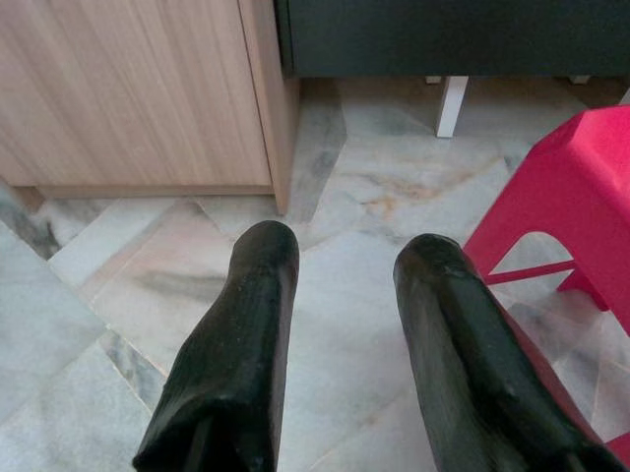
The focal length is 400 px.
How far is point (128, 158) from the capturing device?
75.9 cm

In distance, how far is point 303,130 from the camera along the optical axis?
1058 mm

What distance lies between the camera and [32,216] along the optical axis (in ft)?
2.975

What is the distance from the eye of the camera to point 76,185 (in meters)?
0.828

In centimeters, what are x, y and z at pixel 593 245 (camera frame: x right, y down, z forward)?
(20.4, 0.7, 28.4)

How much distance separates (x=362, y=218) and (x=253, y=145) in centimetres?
28.3

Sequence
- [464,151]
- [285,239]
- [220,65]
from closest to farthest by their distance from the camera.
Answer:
[285,239]
[220,65]
[464,151]

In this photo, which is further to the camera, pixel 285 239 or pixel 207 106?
pixel 207 106

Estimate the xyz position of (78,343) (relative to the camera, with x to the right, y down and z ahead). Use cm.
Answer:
(-41.6, 19.3, 70.7)

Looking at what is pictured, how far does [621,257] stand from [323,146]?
31.86 inches

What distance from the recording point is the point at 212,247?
2.702 feet

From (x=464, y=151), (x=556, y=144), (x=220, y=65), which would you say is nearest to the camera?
(x=556, y=144)

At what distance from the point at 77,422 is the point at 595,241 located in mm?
727

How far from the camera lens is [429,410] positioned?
0.267ft

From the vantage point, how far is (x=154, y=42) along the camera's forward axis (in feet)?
1.882

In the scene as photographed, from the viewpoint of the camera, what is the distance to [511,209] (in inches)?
14.83

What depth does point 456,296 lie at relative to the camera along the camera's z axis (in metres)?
0.071

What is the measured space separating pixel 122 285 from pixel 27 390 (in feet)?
0.731

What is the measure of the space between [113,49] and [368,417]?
2.202 feet

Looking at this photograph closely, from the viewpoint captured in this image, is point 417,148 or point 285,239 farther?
point 417,148

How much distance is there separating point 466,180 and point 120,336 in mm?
782

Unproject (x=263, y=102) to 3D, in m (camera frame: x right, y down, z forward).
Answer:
(-0.080, -0.216, 0.647)

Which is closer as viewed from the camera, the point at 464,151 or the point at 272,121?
the point at 272,121
